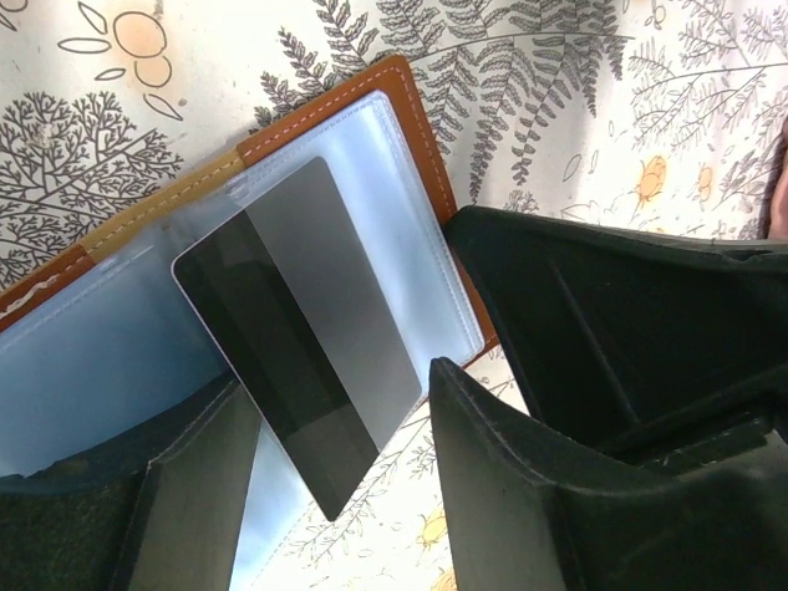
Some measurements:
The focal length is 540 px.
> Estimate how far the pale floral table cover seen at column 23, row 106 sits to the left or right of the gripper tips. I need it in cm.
Looks like 6.7 cm to the left.
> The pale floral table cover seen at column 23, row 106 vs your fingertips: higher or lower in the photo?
In the photo, the pale floral table cover seen at column 23, row 106 appears higher than the fingertips.
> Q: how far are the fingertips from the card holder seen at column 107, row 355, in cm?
Estimated at 6.1 cm.
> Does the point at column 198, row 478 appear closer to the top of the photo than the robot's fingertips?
No.
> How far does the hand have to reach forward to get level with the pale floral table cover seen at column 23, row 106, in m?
Roughly 0.020 m.
